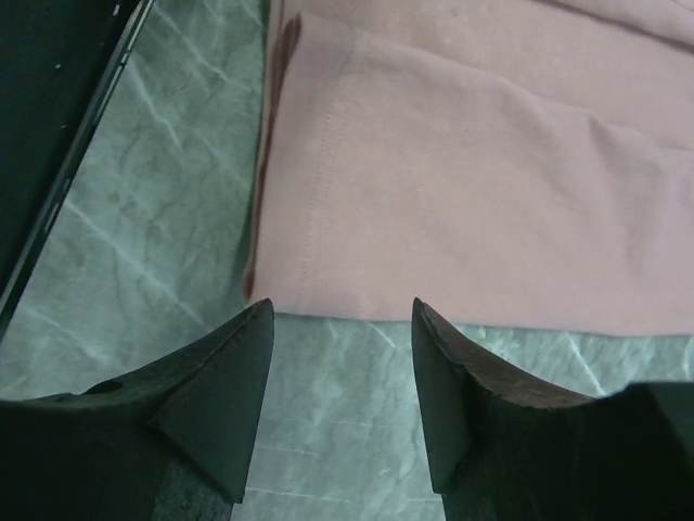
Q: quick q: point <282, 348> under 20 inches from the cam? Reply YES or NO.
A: YES
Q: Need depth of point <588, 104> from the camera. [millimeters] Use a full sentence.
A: In camera coordinates, point <588, 104> has a depth of 209 millimeters.
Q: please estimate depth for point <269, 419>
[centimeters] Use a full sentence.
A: The depth of point <269, 419> is 19.3 centimeters.
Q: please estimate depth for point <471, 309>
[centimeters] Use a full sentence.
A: Seen from the camera, point <471, 309> lies at a depth of 21.5 centimeters.
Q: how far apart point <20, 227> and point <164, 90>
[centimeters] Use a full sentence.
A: The vector from point <20, 227> to point <164, 90> has a length of 6.9 centimeters.
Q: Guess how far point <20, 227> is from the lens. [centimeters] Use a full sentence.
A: Seen from the camera, point <20, 227> lies at a depth of 14.7 centimeters.
